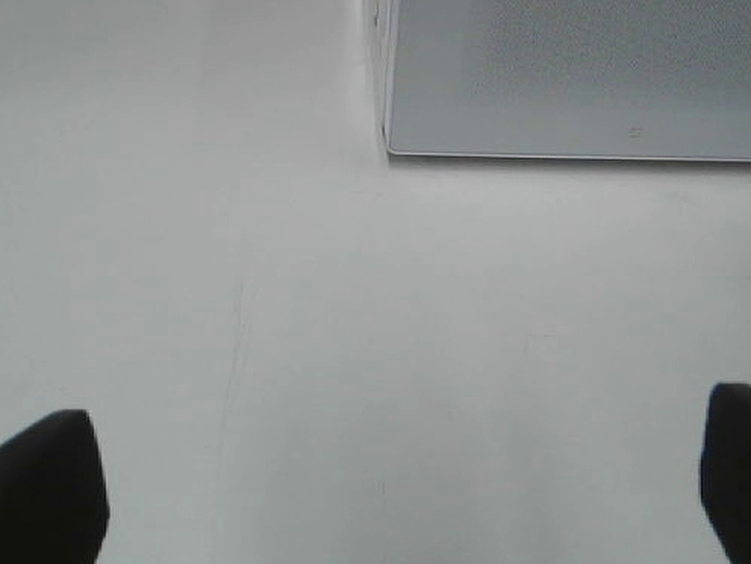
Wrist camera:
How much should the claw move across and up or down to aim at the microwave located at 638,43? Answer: right 6.3 in, up 1.3 in
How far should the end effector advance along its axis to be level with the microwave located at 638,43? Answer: around 16.5 in
